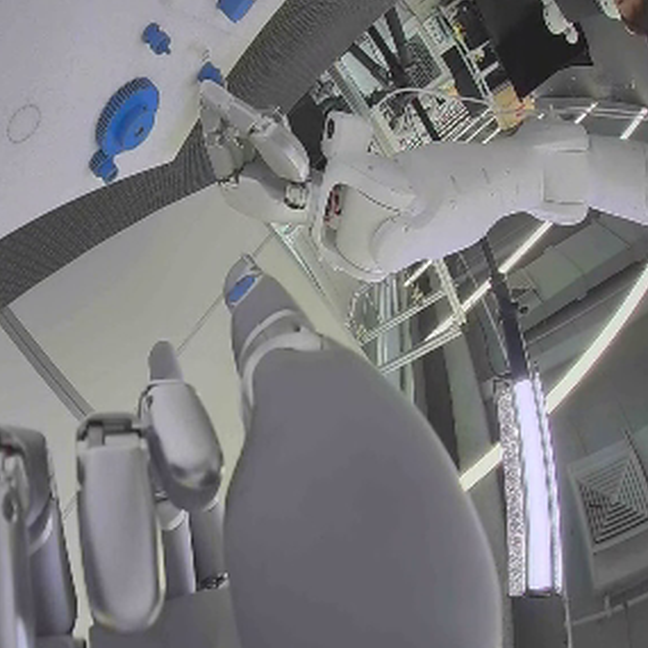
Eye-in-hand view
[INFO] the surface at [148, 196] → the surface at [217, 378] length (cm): 102
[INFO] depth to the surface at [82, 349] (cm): 82
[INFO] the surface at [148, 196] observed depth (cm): 42
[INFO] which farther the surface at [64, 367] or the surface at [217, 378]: surface at [217, 378]
